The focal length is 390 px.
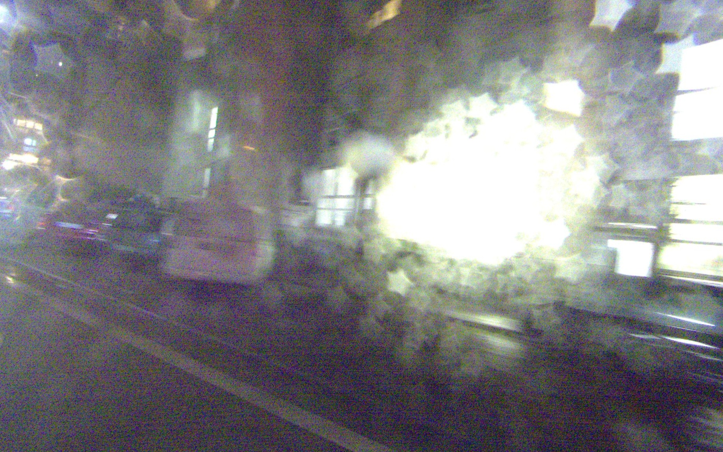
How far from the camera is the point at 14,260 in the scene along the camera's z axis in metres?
8.50

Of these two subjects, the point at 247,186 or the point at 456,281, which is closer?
the point at 456,281

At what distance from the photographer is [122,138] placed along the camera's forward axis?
105 feet

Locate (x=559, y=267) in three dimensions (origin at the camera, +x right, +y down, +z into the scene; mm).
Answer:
(6063, 1216, 11749)

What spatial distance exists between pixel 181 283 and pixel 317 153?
603 inches

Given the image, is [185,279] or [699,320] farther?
[185,279]

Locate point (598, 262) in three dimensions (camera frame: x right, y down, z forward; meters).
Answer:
(7.94, 1.17, 12.86)

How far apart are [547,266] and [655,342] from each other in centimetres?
829

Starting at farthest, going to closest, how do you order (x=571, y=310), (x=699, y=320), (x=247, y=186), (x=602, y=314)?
(x=247, y=186)
(x=571, y=310)
(x=602, y=314)
(x=699, y=320)

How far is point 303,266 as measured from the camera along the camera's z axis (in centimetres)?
1391

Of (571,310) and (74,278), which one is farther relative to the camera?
(74,278)

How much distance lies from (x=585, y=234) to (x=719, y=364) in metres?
10.2

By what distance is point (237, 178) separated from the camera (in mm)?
19259

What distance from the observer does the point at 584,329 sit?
4.40 m

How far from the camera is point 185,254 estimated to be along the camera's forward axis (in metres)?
6.92

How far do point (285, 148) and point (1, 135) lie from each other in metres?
33.9

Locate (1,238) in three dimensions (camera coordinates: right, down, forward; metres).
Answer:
(-10.01, 0.34, 10.95)

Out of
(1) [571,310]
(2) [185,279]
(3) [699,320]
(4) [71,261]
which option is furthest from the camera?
(4) [71,261]

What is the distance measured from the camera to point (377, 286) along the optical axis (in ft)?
20.0

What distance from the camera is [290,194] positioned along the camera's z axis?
20.7m

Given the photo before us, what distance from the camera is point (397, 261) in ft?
38.2

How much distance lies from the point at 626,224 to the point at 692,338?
32.5ft

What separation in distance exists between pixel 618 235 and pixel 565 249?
3003mm
